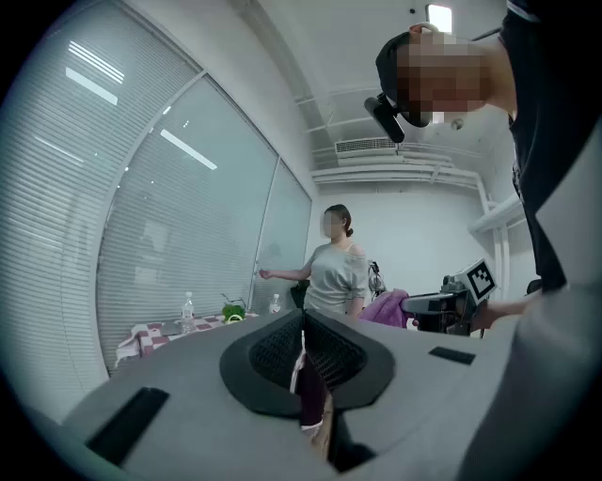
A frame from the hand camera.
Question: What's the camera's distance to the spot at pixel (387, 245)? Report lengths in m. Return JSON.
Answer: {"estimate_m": 2.03}

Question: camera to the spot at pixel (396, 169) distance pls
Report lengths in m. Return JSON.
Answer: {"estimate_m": 1.88}

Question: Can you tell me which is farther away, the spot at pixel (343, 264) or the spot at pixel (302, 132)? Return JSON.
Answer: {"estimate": "spot at pixel (302, 132)"}

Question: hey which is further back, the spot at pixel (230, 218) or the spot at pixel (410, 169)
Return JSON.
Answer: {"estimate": "spot at pixel (410, 169)"}

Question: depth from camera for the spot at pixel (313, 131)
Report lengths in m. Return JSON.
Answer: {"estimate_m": 2.26}

